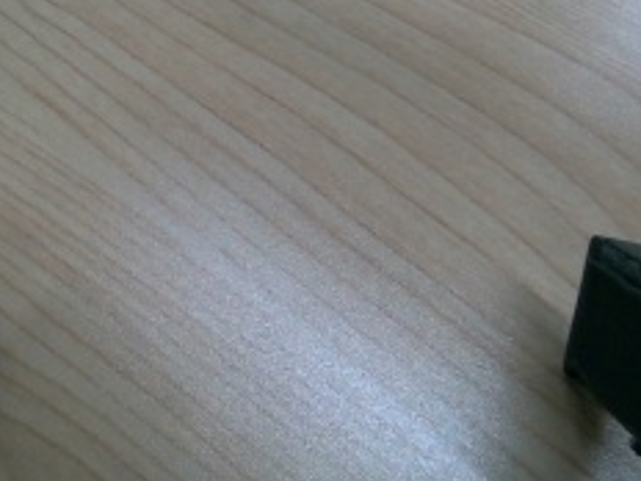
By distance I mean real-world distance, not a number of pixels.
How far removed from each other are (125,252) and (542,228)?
75mm

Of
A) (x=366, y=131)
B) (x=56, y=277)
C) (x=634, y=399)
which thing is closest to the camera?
(x=634, y=399)

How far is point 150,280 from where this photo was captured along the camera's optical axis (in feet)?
0.332

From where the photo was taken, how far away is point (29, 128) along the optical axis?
0.110 metres

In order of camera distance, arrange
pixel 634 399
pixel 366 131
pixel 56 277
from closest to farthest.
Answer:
pixel 634 399 < pixel 56 277 < pixel 366 131

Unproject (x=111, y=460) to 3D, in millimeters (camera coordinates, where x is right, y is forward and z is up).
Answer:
(-32, 88, -34)

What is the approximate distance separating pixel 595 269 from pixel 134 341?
68 mm

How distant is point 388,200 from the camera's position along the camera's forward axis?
114 mm

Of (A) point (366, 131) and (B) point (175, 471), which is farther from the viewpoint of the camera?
(A) point (366, 131)

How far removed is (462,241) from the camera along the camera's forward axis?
0.113 meters

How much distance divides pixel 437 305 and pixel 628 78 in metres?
0.068

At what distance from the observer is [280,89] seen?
122 millimetres

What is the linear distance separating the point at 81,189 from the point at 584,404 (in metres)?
0.092

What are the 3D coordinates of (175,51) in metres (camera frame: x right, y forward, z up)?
(-0.031, 0.123, 0.040)

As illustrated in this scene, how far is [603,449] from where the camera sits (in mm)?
101

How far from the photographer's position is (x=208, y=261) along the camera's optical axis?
10.4 centimetres

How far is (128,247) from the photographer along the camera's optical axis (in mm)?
103

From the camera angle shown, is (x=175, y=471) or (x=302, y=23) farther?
(x=302, y=23)

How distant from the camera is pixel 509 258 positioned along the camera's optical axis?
113 millimetres

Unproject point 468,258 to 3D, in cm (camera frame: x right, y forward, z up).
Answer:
(2.5, 11.2, -0.3)

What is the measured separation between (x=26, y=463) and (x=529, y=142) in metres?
0.107

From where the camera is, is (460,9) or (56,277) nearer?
(56,277)
